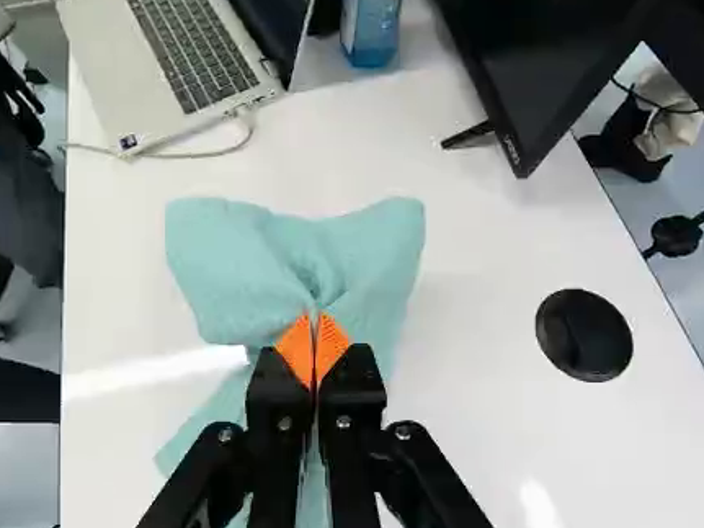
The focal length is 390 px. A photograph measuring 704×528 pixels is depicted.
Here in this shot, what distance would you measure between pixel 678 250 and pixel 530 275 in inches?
7.18

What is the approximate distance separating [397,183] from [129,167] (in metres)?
0.316

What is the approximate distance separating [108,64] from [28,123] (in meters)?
0.559

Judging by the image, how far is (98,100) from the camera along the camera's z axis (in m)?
0.463

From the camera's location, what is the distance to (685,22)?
1.518ft

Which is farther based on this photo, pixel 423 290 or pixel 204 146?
pixel 204 146

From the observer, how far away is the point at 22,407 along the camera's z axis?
0.744 m

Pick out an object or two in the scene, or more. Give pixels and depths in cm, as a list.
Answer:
- white rectangular tabletop (474, 465): 34.9 cm
- pale green cloth towel (368, 268): 20.5 cm

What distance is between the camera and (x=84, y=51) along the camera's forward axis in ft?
1.618

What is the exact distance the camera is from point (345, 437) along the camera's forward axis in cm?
12.3

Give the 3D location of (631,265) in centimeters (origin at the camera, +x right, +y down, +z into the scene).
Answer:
(28.7, 0.2, 43.3)

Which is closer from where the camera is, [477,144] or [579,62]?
[579,62]

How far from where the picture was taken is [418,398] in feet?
1.200

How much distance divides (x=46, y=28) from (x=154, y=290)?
4.619 feet

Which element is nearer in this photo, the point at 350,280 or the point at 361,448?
the point at 361,448

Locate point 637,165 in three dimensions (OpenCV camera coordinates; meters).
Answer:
(0.937, -0.324, 1.382)

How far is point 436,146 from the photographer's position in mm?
476

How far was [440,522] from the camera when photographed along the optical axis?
99 mm
